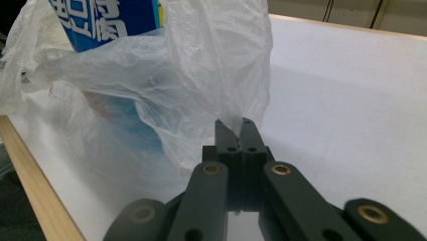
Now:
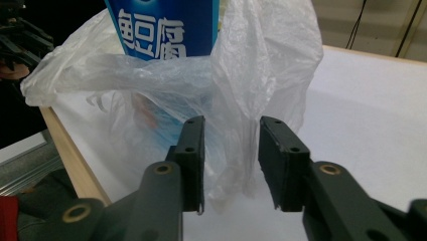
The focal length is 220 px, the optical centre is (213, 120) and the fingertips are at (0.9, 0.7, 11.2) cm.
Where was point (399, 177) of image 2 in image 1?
[370, 155]
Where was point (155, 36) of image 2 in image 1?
[89, 11]
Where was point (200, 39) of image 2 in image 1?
[140, 13]
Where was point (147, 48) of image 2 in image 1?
[83, 27]
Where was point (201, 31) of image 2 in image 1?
[139, 2]
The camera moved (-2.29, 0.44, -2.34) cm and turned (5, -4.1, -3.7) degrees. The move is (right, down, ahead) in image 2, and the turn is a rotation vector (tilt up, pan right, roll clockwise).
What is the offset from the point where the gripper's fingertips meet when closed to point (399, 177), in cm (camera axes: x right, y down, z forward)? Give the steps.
In image 1: (370, 155)
Lens distortion: small
Without the rotation = (370, 155) rotated by (-5, 4.1, 3.7) degrees = (395, 189)
Disparity in y = 189 − 177 = 12 px
Pixels from centre = 189 − 120 = 69 px
Depth = (focal length × move down − pixels from centre × move ahead) / disparity = (220 × 0.44 − 69 × (-2.34)) / 12 = (96.8 − (-161.46)) / 12 = 258.26 / 12 = 21.5 cm
Right of the camera ≈ 18.4 cm
Down from the camera ≈ 5.7 cm
From the fingertips = (right, down, depth) − fingertips = (18.4, 5.7, 21.5) − (0.9, 0.7, 11.2) = (17.5, 5.0, 10.3) cm
Would the fingertips close on that exact spot? no
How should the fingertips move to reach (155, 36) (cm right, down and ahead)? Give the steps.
In image 1: (89, 11)
Lens distortion: small
Without the rotation = (89, 11) rotated by (-5, 4.1, 3.7) degrees = (119, 31)
Disparity in x = 119 − 155 = -36 px
Pixels from centre = 119 − 213 = -94 px
Depth = (focal length × move right − pixels from centre × move ahead) / disparity = (220 × (-2.29) − (-94) × (-2.34)) / (-36) = (-503.8 − 219.96) / (-36) = -723.76 / (-36) = 20.1 cm
Right of the camera = (x − centre x) × depth / focal length = (155 − 213) × 20.1 / 220 = -5.3 cm
Down from the camera = (y − centre y) × depth / focal length = (36 − 120) × 20.1 / 220 = -7.7 cm
From the fingertips = (right, down, depth) − fingertips = (-5.3, -7.7, 20.1) − (0.9, 0.7, 11.2) = (-6.2, -8.4, 8.9) cm
Would the fingertips close on that exact spot? no
